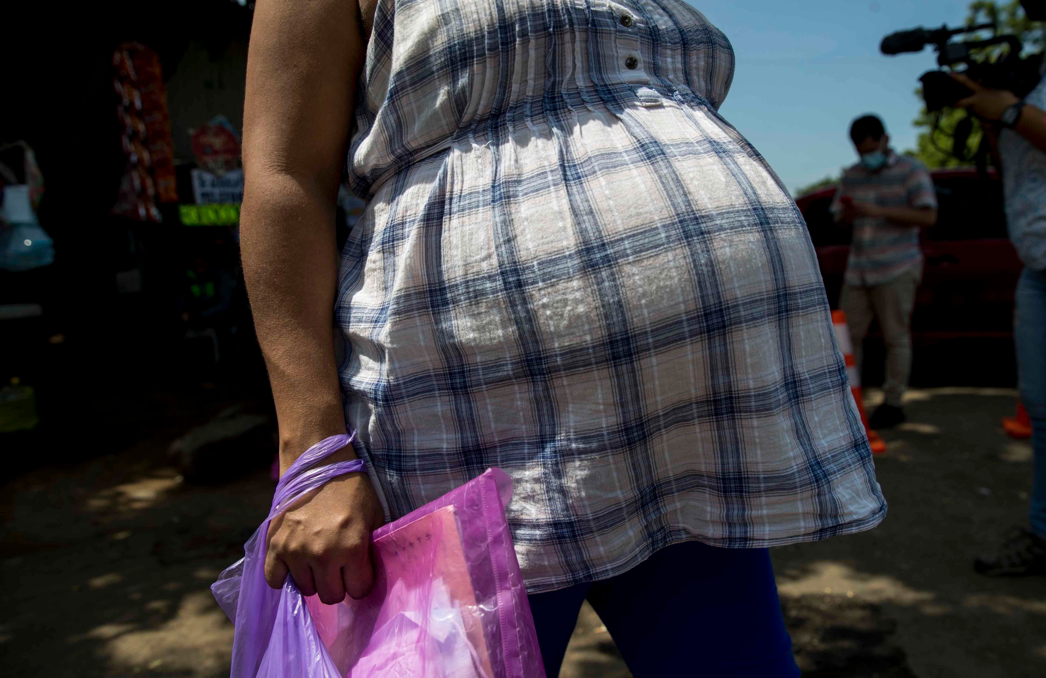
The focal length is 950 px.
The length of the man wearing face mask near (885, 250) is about 1.6 m.
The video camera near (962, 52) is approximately 0.3 m in width.
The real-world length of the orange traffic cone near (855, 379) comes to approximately 0.7 m.
